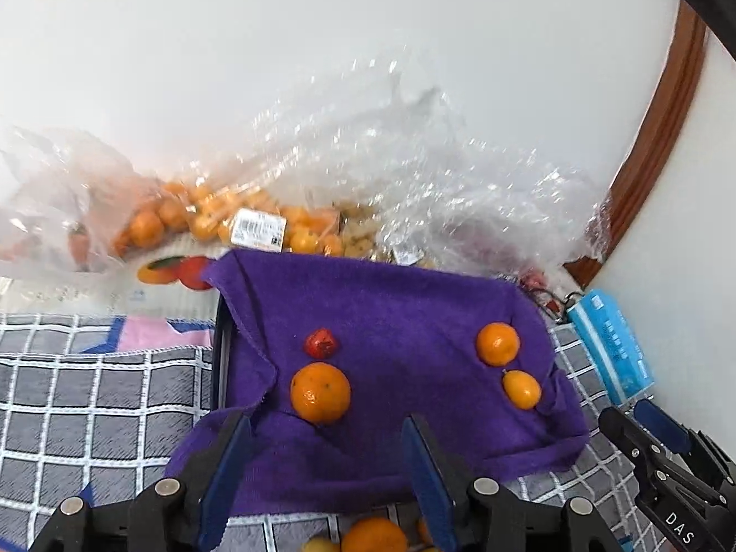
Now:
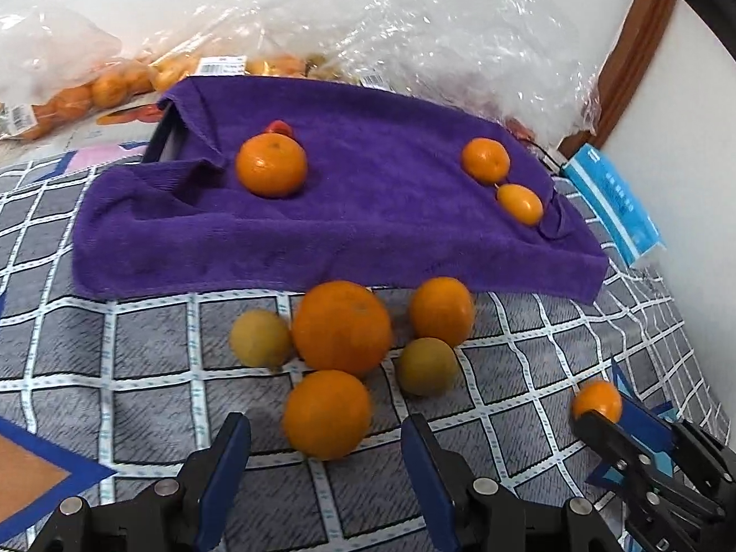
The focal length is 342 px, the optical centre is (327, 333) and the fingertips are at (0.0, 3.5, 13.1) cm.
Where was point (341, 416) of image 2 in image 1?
out of view
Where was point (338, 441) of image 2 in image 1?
out of view
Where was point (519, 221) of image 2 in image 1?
[519, 408]
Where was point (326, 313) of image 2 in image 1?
[366, 550]
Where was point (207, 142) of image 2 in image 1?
[258, 352]
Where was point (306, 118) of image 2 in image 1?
[341, 301]
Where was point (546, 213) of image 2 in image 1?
[544, 393]
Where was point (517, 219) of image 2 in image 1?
[517, 407]
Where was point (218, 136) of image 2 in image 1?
[265, 334]
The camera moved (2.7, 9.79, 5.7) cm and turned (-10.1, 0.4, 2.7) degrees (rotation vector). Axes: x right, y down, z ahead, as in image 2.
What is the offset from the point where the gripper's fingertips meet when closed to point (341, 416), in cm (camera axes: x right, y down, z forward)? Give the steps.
Same point in image 1: out of view, so can't triangulate
Depth ≈ 11.2 cm
Right of the camera = (x − centre x) × depth / focal length = (341 − 327) × 11.2 / 342 = 0.5 cm
Down from the camera = (y − centre y) × depth / focal length = (416 − 333) × 11.2 / 342 = 2.7 cm
Offset = (right, down, depth) − fingertips = (0.5, 2.7, 11.2) − (0.0, 3.5, 13.1) = (0.5, -0.8, -1.9) cm
Would the fingertips close on that exact spot? maybe
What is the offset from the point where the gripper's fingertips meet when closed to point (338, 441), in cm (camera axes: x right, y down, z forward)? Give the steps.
Same point in image 1: out of view, so can't triangulate
Depth ≈ 11.1 cm
Right of the camera = (x − centre x) × depth / focal length = (338 − 327) × 11.1 / 342 = 0.4 cm
Down from the camera = (y − centre y) × depth / focal length = (441 − 333) × 11.1 / 342 = 3.5 cm
Offset = (right, down, depth) − fingertips = (0.4, 3.5, 11.1) − (0.0, 3.5, 13.1) = (0.4, 0.0, -2.0) cm
Would the fingertips close on that exact spot? yes
